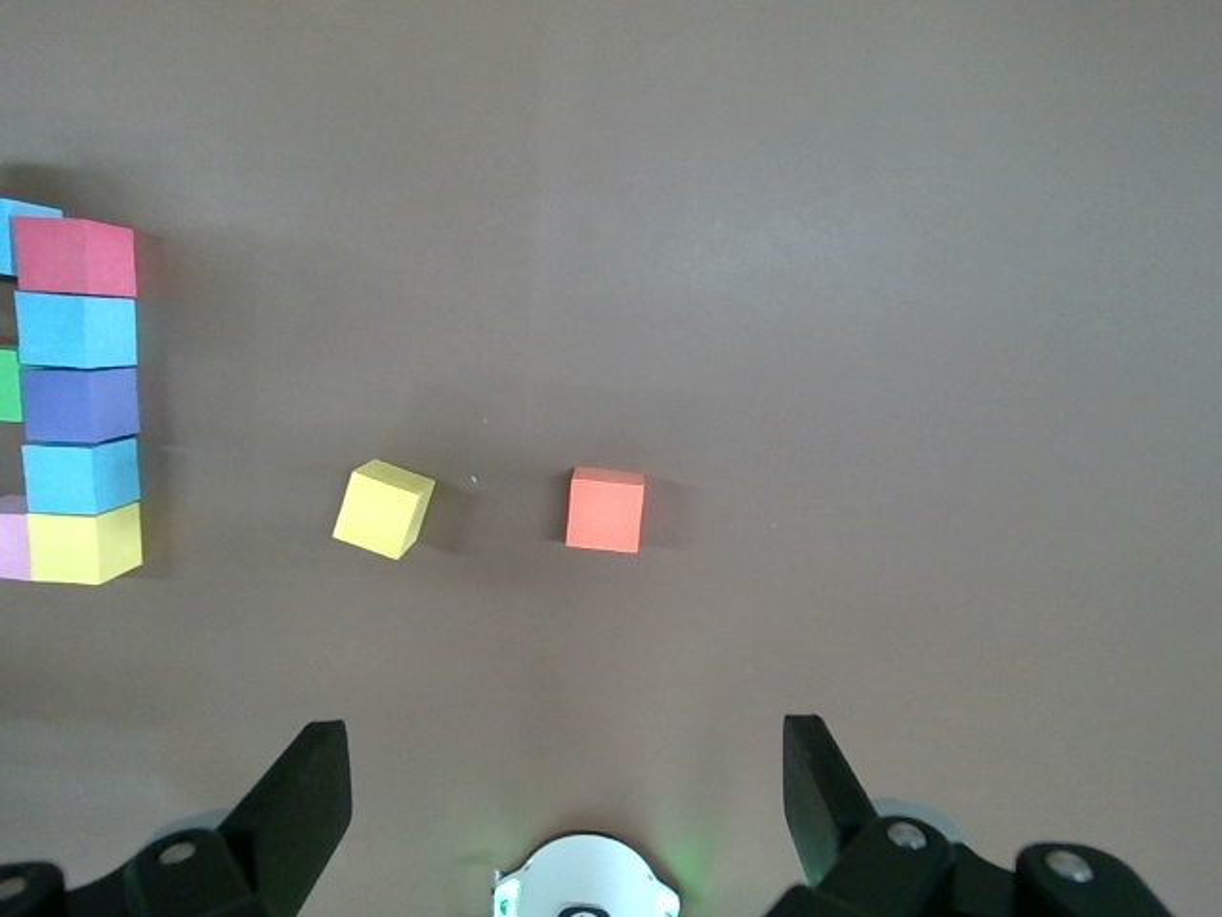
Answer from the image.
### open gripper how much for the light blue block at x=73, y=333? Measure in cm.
5.9 cm

